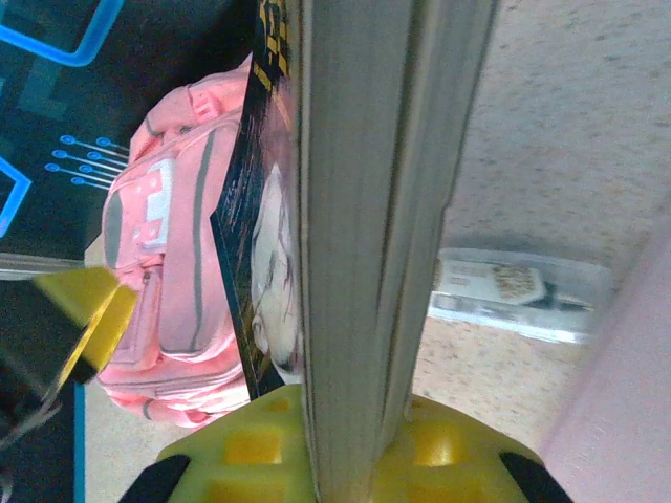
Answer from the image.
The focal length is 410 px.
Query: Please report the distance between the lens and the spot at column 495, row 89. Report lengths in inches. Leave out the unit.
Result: 10.9
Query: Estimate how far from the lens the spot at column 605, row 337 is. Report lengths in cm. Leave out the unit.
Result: 20.6
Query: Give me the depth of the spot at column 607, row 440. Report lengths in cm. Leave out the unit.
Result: 18.9
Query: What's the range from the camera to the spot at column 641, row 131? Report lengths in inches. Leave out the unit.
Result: 8.6
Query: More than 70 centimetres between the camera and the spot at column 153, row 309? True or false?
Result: false
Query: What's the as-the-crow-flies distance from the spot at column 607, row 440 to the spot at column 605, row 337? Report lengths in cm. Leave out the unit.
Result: 4.9
